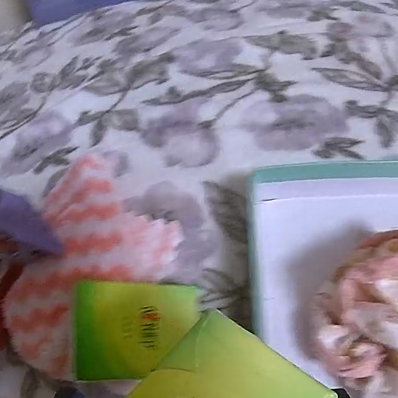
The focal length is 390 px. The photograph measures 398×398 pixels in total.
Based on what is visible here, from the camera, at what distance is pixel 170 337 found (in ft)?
0.577

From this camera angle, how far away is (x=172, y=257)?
0.745 ft

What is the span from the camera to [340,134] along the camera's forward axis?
0.870 ft

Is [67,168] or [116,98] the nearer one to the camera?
[67,168]

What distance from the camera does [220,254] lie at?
227 mm

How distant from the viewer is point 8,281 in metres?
0.210

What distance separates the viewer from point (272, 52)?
32.5 centimetres

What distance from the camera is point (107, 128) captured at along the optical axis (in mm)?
307

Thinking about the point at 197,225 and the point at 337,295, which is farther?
the point at 197,225

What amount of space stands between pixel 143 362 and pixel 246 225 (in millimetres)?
106

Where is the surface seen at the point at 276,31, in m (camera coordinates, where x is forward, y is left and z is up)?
(0.351, -0.073, 0.167)

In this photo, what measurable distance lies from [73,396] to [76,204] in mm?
139

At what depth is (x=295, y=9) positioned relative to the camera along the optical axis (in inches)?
14.63

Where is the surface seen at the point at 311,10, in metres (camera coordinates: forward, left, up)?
(0.367, -0.116, 0.207)

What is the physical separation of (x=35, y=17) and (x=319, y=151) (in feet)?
1.384

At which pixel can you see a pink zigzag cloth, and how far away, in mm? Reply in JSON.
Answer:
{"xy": [103, 233], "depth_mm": 206}

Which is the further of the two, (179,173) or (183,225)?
(179,173)

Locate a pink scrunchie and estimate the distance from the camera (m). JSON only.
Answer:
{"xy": [374, 323], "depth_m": 0.153}

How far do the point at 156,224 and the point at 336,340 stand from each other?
0.127m
